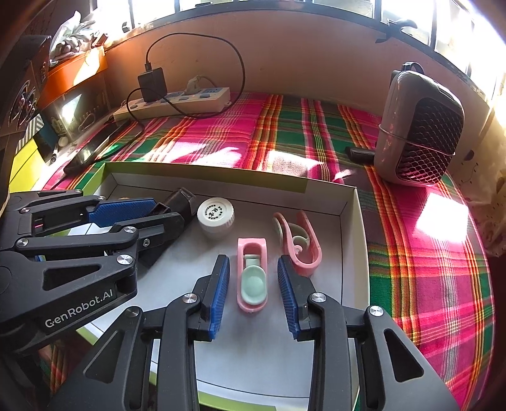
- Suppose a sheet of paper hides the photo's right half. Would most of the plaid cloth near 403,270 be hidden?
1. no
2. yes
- 2
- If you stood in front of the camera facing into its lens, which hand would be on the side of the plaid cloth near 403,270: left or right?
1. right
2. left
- 2
